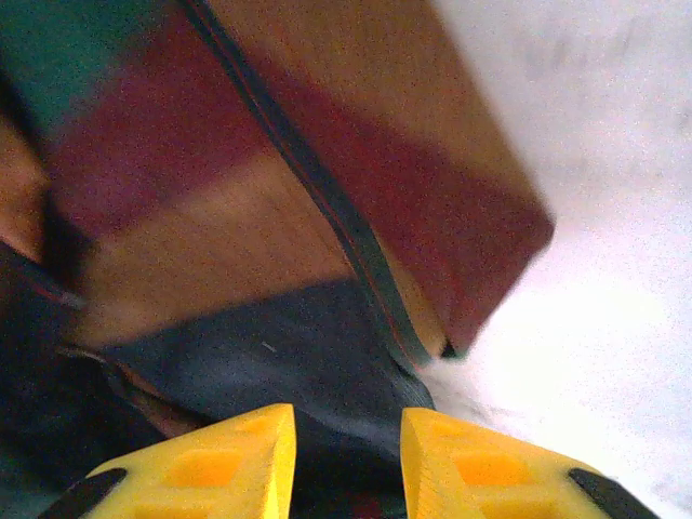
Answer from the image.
the point at (131, 242) z distance from camera:
0.142 meters.
the point at (366, 264) depth estimate:
0.123 meters.
sensor-to-point at (351, 147) distance:
0.111 meters.
the point at (447, 275) compared to the point at (569, 44), nearer:
The point at (569, 44).
viewer distance to the point at (601, 279):
0.107 meters.
the point at (599, 115) depth from viewpoint:
0.091 meters.
range the point at (599, 115) to the point at (131, 242):
0.139 meters.
